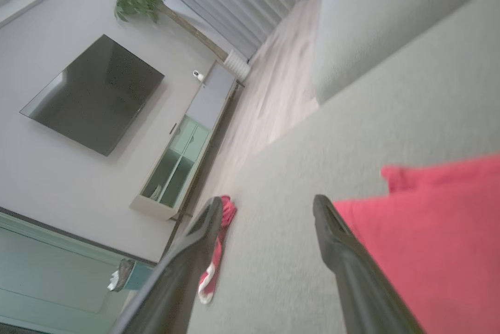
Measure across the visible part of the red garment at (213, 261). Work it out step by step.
True size: about 19.1 cm
Edges: (203, 303), (230, 198)
Size in the image = sqrt((230 - 203)^2 + (303 - 198)^2) = 108 px
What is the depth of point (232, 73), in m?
3.002
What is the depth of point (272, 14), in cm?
326.0
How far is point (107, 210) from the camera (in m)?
2.032
